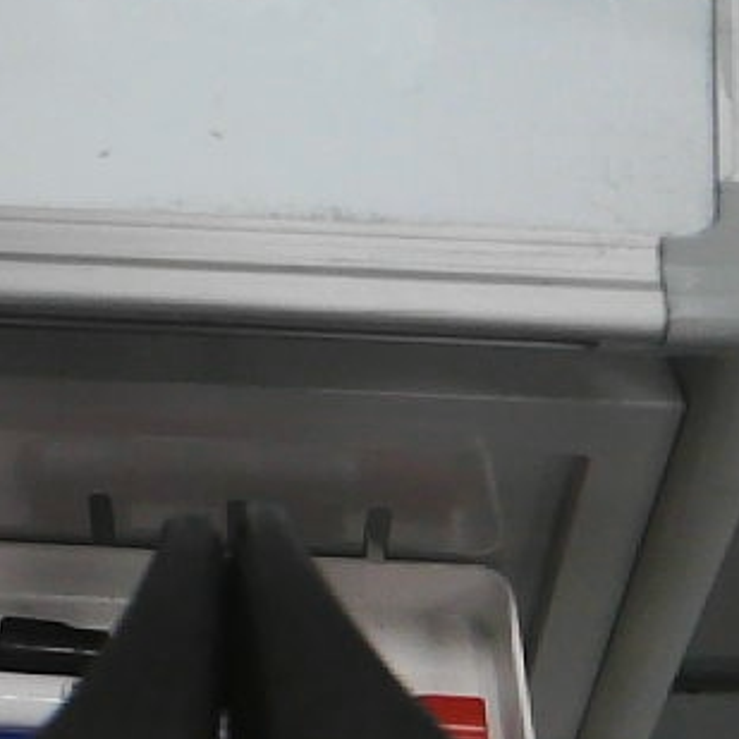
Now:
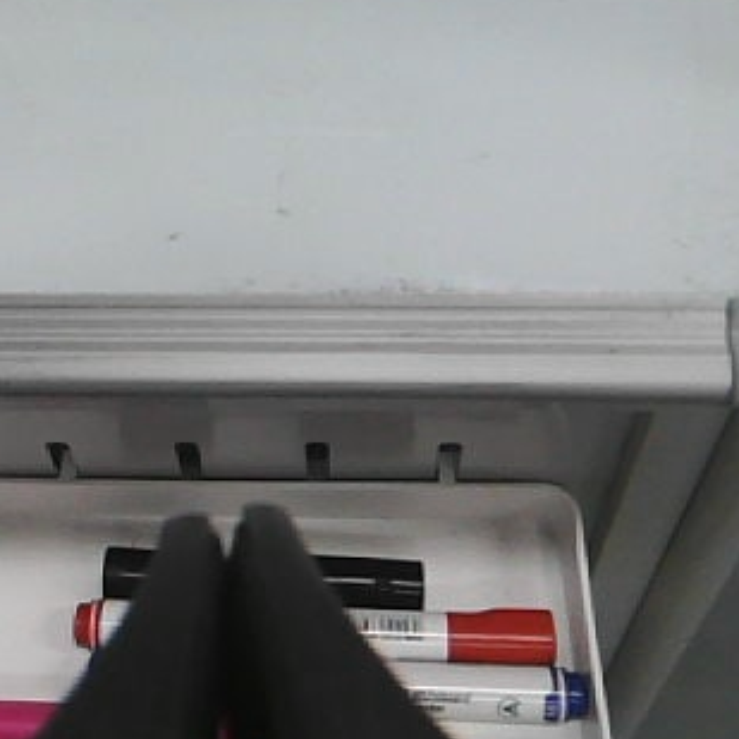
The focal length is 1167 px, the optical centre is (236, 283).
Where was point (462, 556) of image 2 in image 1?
[390, 649]
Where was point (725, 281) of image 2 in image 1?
[656, 222]
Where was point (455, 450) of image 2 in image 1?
[384, 519]
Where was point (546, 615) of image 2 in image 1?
[478, 704]
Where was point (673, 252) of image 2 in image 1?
[604, 190]
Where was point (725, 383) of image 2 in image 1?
[659, 319]
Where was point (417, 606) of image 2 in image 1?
hidden
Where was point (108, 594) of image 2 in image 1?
out of view
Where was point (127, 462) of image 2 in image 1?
[36, 524]
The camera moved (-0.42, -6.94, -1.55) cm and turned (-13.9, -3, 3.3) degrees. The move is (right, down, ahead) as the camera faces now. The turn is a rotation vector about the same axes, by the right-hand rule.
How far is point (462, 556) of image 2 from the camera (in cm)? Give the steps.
In image 1: (390, 649)
Lens distortion: small
With the camera's turn undone = (390, 649) rotated by (13.9, 3, -3.3) degrees = (457, 346)
Parallax in y = 346 - 556 = -210 px
Pixels from centre = 346 - 283 = 63 px
Depth = (focal length * move down - pixels from centre * move ahead) / parallax = (1167 * (-6.94) - 63 * (-1.55)) / (-210) = (-8098.98 - (-97.65)) / (-210) = -8001.33 / (-210) = 38.1 cm
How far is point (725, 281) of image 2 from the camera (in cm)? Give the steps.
In image 1: (656, 222)
Lens distortion: small
With the camera's turn undone = (656, 222) rotated by (13.9, 3, -3.3) degrees = (735, -104)
Parallax in y = -104 - 281 = -385 px
Pixels from centre = -104 - 283 = -387 px
Depth = (focal length * move down - pixels from centre * move ahead) / parallax = (1167 * (-6.94) - (-387) * (-1.55)) / (-385) = (-8098.98 - 599.85) / (-385) = -8698.83 / (-385) = 22.6 cm
